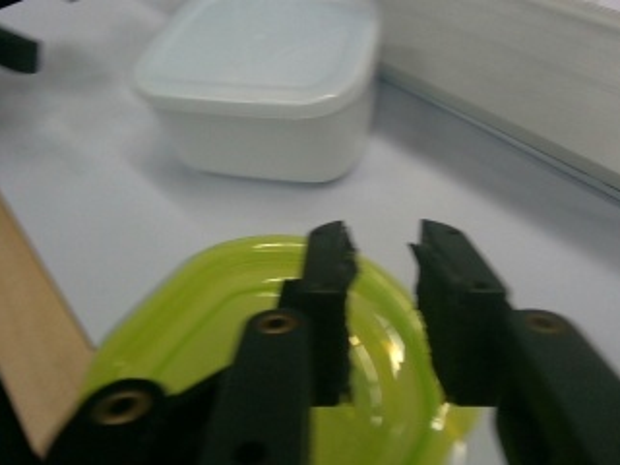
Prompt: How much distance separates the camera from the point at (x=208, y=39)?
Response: 237 mm.

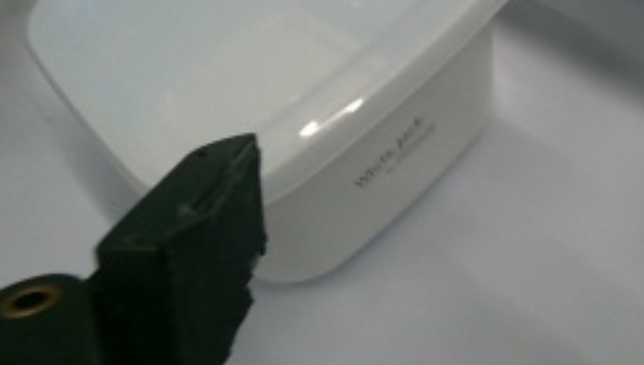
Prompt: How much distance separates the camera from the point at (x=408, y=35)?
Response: 138 mm.

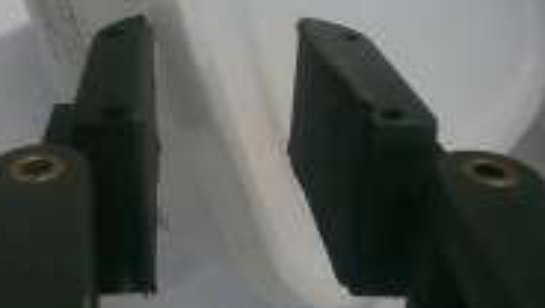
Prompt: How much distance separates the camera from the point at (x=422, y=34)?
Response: 157 mm.

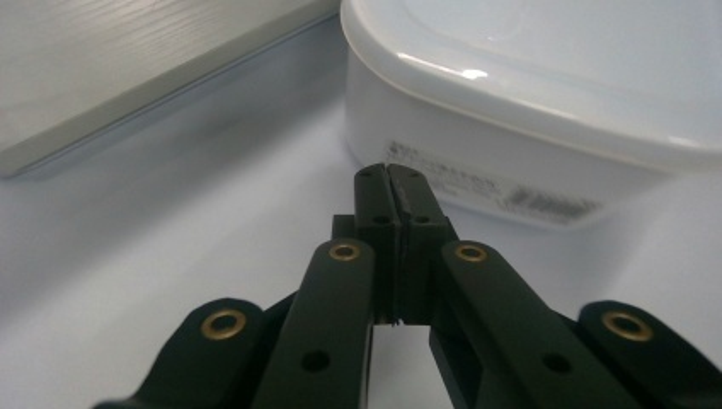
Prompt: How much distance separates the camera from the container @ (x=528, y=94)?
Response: 86 mm.

